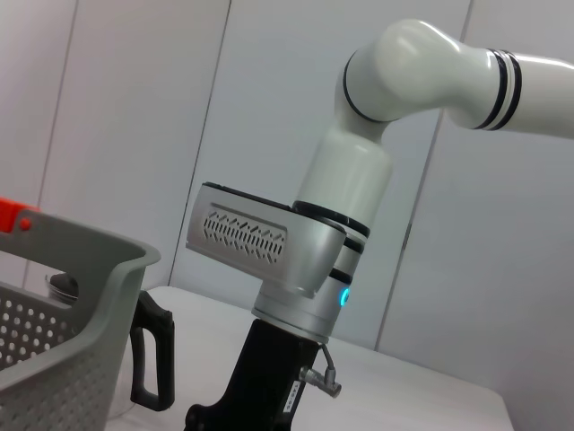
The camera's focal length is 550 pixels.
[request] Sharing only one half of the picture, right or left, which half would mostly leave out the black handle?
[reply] Right.
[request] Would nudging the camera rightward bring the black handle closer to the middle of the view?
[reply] No.
